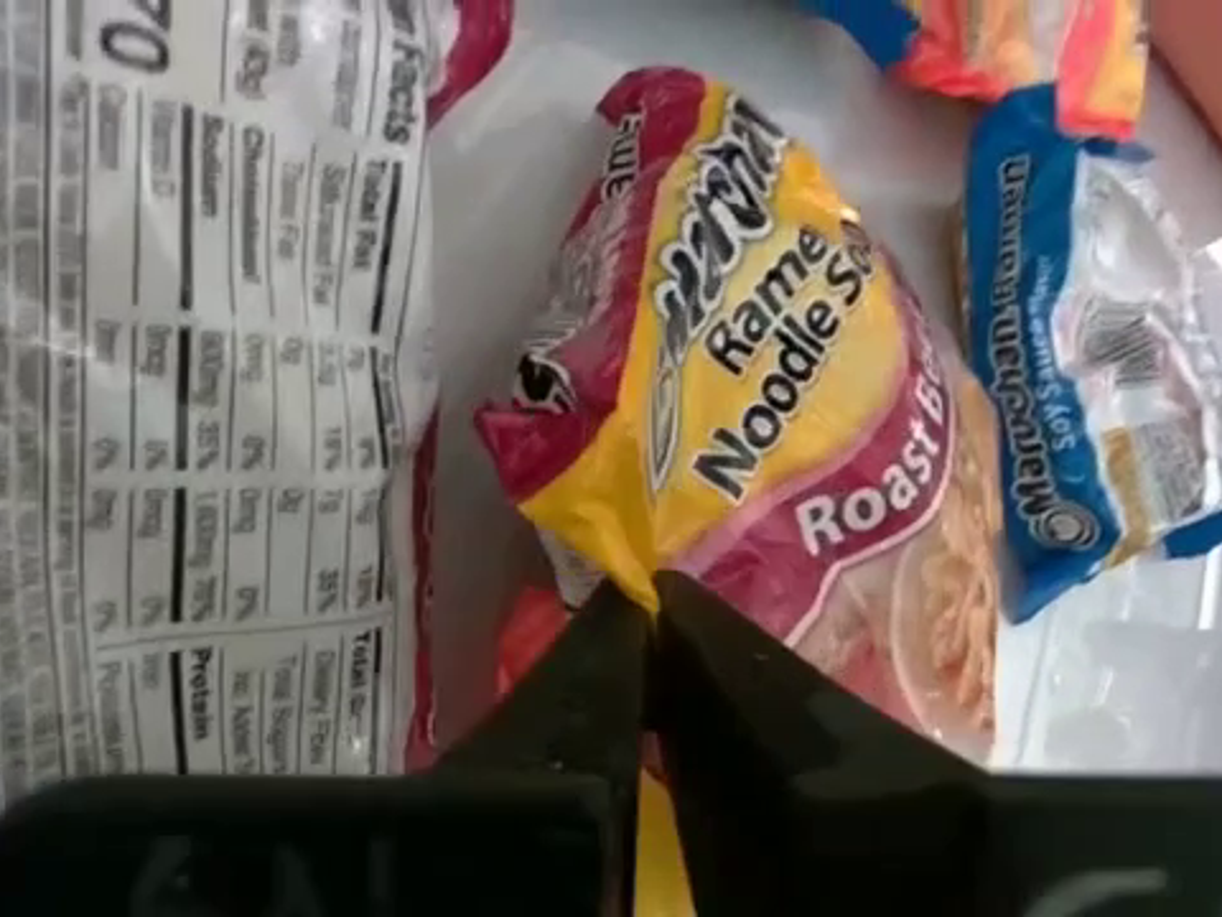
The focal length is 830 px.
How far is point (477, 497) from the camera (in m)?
0.14
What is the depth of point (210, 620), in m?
0.08
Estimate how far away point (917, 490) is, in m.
0.13
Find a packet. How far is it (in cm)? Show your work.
Location: (1129, 467)
Edge pixels: (990, 112), (1140, 554)
Span in the image = √((1140 - 990)² + (554 - 112)²) = 467 px
Actual span ≈ 12.2 cm
Depth = focal length · actual span / span in the image = 830 · 12.2 / 467 = 21.7 cm
